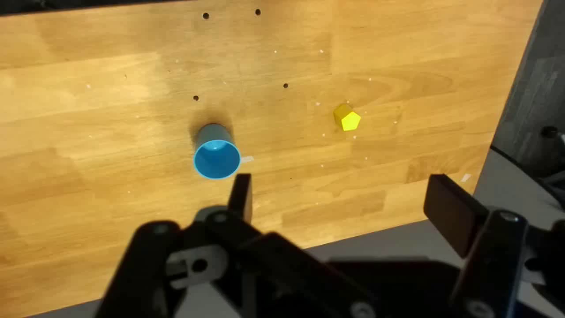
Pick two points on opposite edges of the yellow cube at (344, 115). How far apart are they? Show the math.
Physical span ≈ 5.5 cm
Opposite edges: (336, 108), (356, 127)
Span in the image = √((356 - 336)² + (127 - 108)²) = 28 px
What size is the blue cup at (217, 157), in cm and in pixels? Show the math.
Physical span ≈ 10.1 cm
Opposite edges: (217, 124), (217, 179)
Span in the image = 179 - 124 = 55 px
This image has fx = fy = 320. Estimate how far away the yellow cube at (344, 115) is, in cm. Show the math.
Depth = focal length × physical span / span in the image = 320 × 5.5 / 28 = 62.9 cm
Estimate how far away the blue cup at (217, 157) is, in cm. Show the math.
Depth = focal length × physical span / span in the image = 320 × 10.1 / 55 = 58.8 cm
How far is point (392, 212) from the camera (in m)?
0.85
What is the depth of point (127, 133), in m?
0.56
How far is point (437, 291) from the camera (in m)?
0.08
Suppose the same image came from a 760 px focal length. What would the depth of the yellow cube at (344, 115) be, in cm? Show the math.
Depth = focal length × physical span / span in the image = 760 × 5.5 / 28 = 149.3 cm
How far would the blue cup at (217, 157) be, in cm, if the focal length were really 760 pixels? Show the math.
Depth = focal length × physical span / span in the image = 760 × 10.1 / 55 = 139.6 cm
